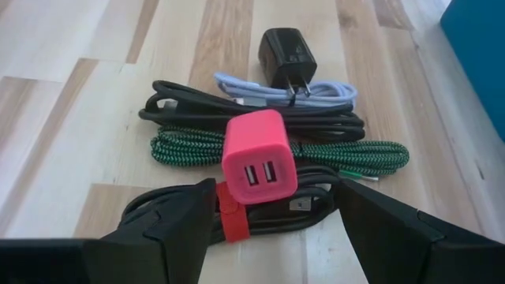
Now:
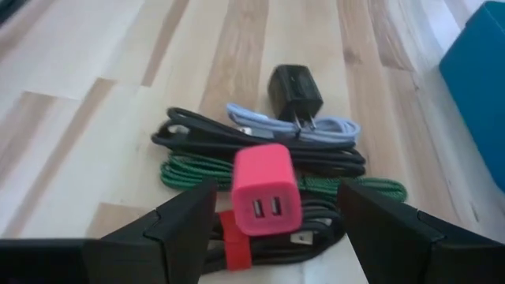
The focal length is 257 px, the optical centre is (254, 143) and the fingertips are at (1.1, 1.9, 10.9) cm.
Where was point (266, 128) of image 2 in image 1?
[258, 97]
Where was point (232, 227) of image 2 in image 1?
[226, 197]
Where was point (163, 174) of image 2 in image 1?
[154, 150]
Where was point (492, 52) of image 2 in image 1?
out of view
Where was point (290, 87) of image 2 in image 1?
[282, 51]
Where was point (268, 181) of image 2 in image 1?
[260, 146]
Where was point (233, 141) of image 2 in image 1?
[225, 111]
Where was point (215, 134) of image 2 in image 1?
[205, 105]
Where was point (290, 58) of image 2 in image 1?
[281, 23]
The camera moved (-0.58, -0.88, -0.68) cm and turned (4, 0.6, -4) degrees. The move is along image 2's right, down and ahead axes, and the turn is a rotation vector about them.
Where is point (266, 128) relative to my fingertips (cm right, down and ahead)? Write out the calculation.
Match in image 1: (258, 97)
Lens distortion: small, but there's too little parallax to triangulate reliably
Depth ~ 18.6 cm
Right of the camera = (x - centre x) * depth / focal length = (266 - 254) * 18.6 / 257 = 0.9 cm
Down from the camera = (y - centre y) * depth / focal length = (128 - 143) * 18.6 / 257 = -1.1 cm
From the fingertips = (right, down, depth) - fingertips = (0.9, -1.1, 18.6) - (1.1, 1.9, 10.9) = (-0.2, -3.0, 7.7) cm
Between the fingers? no
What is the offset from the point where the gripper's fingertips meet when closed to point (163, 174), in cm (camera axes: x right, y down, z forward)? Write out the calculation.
Match in image 1: (154, 150)
Lens distortion: small
Without the rotation = (154, 150) rotated by (-4, -0.6, 4) degrees = (150, 161)
Disparity in x = 150 - 163 = -13 px
Pixels from centre = 150 - 254 = -104 px
Depth = (focal length * move right - pixels from centre * move ahead) / disparity = (257 * (-0.58) - (-104) * (-0.68)) / (-13) = (-149.06 - 70.72) / (-13) = -219.78 / (-13) = 16.9 cm
Right of the camera = (x - centre x) * depth / focal length = (163 - 254) * 16.9 / 257 = -6.0 cm
Down from the camera = (y - centre y) * depth / focal length = (174 - 143) * 16.9 / 257 = 2.0 cm
From the fingertips = (right, down, depth) - fingertips = (-6.0, 2.0, 16.9) - (1.1, 1.9, 10.9) = (-7.1, 0.1, 6.0) cm
Between the fingers? no
